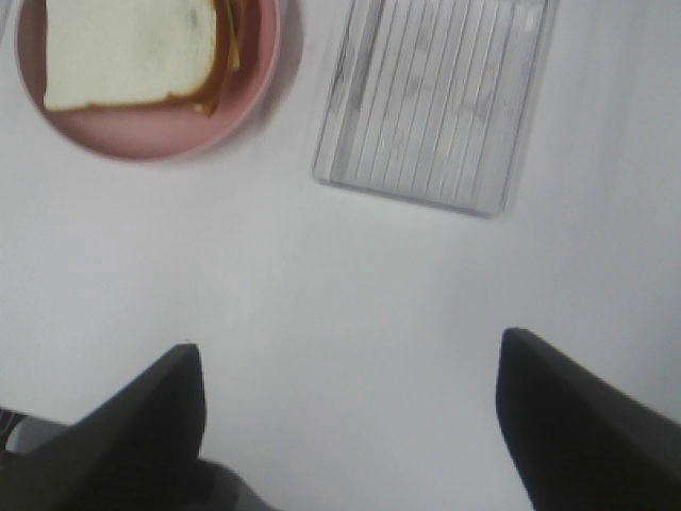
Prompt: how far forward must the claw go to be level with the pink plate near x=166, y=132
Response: ~31.6 cm

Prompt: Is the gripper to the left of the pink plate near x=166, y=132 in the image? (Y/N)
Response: N

